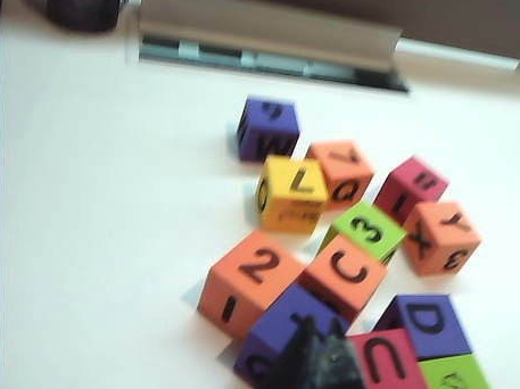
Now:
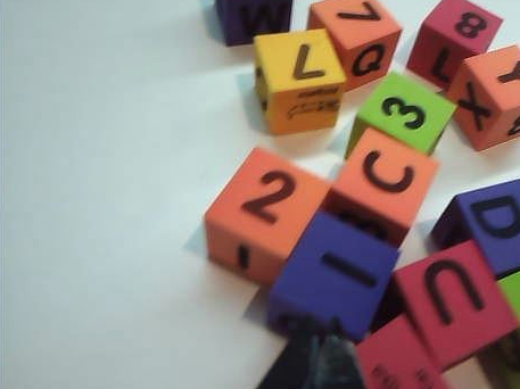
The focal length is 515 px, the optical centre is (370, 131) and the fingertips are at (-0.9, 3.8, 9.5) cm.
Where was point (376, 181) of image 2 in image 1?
[339, 272]
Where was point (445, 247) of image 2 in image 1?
[383, 330]
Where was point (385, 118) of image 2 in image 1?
[352, 231]
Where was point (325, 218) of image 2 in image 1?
[298, 289]
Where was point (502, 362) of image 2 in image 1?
out of view
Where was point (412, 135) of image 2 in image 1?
[370, 247]
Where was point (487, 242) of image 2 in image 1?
[415, 333]
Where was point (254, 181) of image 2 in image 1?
[250, 252]
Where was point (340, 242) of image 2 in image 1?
[307, 308]
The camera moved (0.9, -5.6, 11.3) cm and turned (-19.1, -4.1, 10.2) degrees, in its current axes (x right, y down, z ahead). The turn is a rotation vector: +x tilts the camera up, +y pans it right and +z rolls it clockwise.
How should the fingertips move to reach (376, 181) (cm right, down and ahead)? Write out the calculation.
Same point in image 1: (339, 272)
Lens distortion: small
Corrected for the turn = (339, 272) rotated by (19.1, 4.1, -10.2) degrees = (386, 98)
Disparity in y = 98 - 181 = -83 px
Pixels from centre = 98 - 131 = -33 px
Depth = (focal length * move down - pixels from centre * move ahead) / disparity = (515 * (-5.6) - (-33) * 11.3) / (-83) = (-2884 - (-372.9)) / (-83) = -2511.1 / (-83) = 30.3 cm
Right of the camera = (x - centre x) * depth / focal length = (376 - 370) * 30.3 / 515 = 0.4 cm
Down from the camera = (y - centre y) * depth / focal length = (181 - 131) * 30.3 / 515 = 2.9 cm
Offset = (right, down, depth) - fingertips = (0.4, 2.9, 30.3) - (-0.9, 3.8, 9.5) = (1.3, -0.9, 20.8) cm
If I closed now, would that point be between the fingertips? no
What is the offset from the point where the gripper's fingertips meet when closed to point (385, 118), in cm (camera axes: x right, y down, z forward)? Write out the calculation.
Same point in image 1: (352, 231)
Lens distortion: small
Corrected for the turn = (352, 231) rotated by (19.1, 4.1, -10.2) degrees = (392, 57)
Disparity in y = 57 - 118 = -61 px
Pixels from centre = 57 - 131 = -74 px
Depth = (focal length * move down - pixels from centre * move ahead) / disparity = (515 * (-5.6) - (-74) * 11.3) / (-61) = (-2884 - (-836.2)) / (-61) = -2047.8 / (-61) = 33.6 cm
Right of the camera = (x - centre x) * depth / focal length = (385 - 370) * 33.6 / 515 = 1.0 cm
Down from the camera = (y - centre y) * depth / focal length = (118 - 131) * 33.6 / 515 = -0.8 cm
Offset = (right, down, depth) - fingertips = (1.0, -0.8, 33.6) - (-0.9, 3.8, 9.5) = (1.9, -4.6, 24.1) cm
If I closed now, would that point be between the fingertips? no
